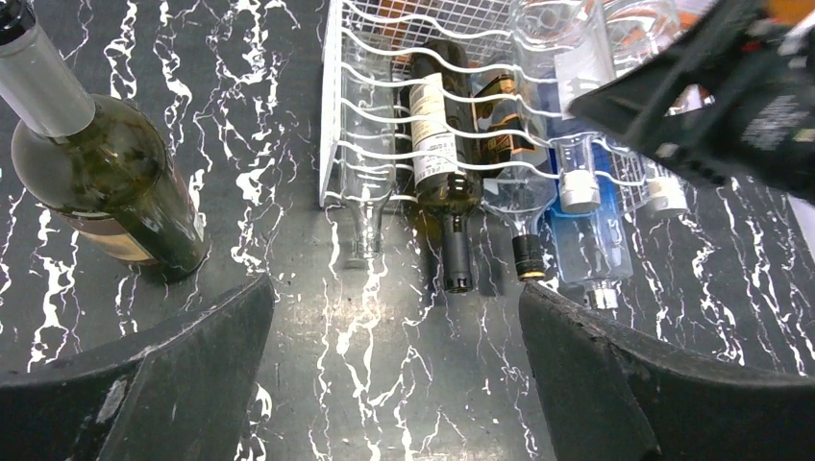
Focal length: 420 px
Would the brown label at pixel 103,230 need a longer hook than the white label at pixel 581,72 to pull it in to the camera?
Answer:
No.
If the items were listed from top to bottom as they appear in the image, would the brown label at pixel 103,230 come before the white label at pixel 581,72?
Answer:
No.
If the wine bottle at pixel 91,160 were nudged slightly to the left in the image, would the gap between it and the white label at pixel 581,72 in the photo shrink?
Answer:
No.
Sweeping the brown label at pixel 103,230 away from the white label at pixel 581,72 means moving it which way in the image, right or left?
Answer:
Left.
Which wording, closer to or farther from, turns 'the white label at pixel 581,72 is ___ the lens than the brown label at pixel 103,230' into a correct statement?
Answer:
Farther from.
